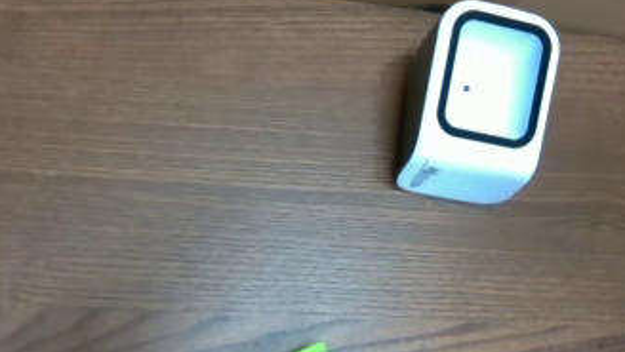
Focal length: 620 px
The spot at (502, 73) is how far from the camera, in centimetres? Approx. 42.3 centimetres
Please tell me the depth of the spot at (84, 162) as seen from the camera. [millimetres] Approx. 426 millimetres
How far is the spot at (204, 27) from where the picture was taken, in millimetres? Approx. 477 millimetres
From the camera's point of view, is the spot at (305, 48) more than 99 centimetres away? No
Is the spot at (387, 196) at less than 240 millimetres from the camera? No
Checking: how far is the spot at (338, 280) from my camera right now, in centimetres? Approx. 43.4 centimetres
